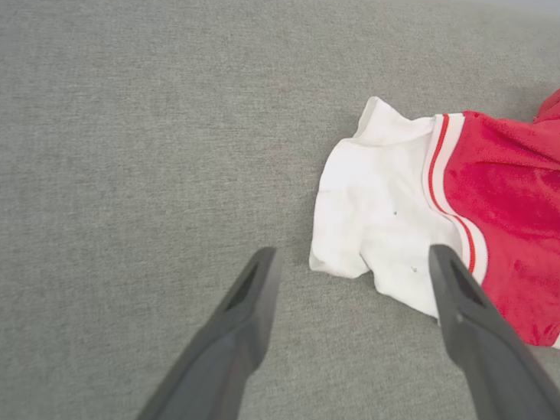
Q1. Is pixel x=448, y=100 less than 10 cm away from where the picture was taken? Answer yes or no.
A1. No

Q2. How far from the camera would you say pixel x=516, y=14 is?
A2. About 34.9 cm

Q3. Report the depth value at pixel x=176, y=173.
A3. About 23.5 cm

